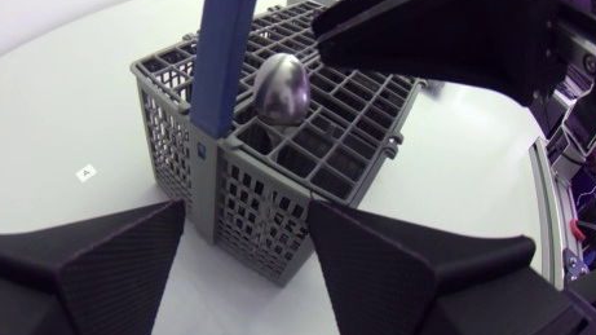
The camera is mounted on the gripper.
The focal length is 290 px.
What distance is there between point (189, 54) and point (304, 142)?
A. 0.09 m
B. 0.03 m
C. 0.06 m
A
What is the depth value of point (278, 233)?
A. 0.08 m
B. 0.15 m
B
Point (308, 4) is how far from point (274, 331)?
A. 0.30 m
B. 0.52 m
A
Where along the depth axis is point (25, 246), counting from the camera?
A. 0.18 m
B. 0.08 m
C. 0.04 m
D. 0.02 m
C
Please report the distance between the lens and point (189, 54).
A. 0.16 m
B. 0.08 m
A
